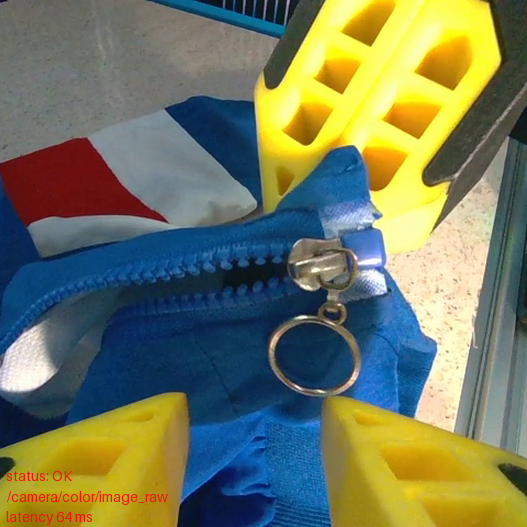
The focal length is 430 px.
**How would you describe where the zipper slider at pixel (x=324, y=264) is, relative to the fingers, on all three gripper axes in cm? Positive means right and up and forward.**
(+1.4, +3.2, +1.1)

